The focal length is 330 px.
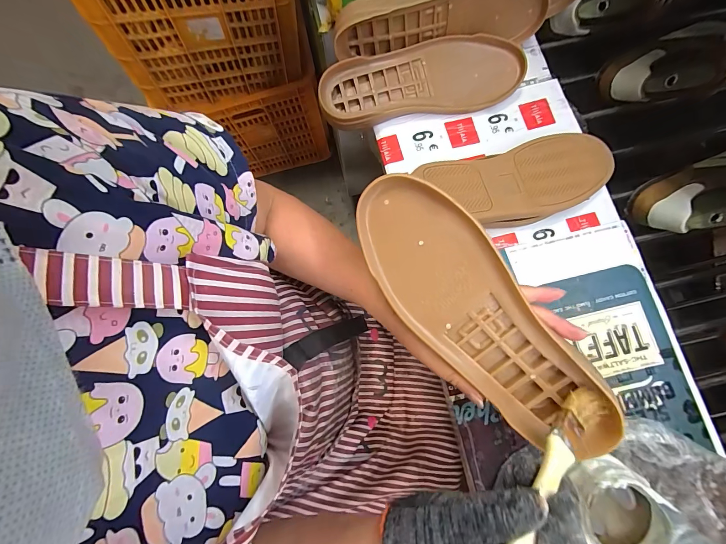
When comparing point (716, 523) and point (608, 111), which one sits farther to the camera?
point (608, 111)

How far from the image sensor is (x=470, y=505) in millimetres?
206

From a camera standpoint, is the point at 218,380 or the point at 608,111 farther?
the point at 608,111

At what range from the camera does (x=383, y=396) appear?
0.53 m

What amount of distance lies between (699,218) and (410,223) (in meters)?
0.38

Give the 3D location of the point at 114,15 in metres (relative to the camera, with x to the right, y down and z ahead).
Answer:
(-0.483, -0.498, 0.645)

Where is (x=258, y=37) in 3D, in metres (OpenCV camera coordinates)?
(-0.242, -0.543, 0.768)

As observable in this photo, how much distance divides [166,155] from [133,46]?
72.9 cm

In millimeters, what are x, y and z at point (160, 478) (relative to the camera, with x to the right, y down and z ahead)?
(-121, 124, 198)

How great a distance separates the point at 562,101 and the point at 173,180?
1.590 feet

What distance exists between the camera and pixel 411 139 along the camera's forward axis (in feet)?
1.45

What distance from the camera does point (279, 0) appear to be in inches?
27.90

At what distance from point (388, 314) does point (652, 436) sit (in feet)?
0.92

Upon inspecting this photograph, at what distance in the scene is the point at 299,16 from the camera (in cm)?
76.5

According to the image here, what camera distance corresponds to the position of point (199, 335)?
231 mm

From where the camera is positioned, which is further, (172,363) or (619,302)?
(619,302)

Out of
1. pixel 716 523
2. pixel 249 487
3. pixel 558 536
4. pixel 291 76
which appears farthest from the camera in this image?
pixel 291 76

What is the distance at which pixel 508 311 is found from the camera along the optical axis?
0.845 feet

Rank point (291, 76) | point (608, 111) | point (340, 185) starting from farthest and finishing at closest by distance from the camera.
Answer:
1. point (340, 185)
2. point (291, 76)
3. point (608, 111)

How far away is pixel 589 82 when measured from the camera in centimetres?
50.3

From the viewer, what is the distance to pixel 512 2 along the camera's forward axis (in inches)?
16.17

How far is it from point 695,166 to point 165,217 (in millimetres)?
616

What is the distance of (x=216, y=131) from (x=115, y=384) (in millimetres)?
214
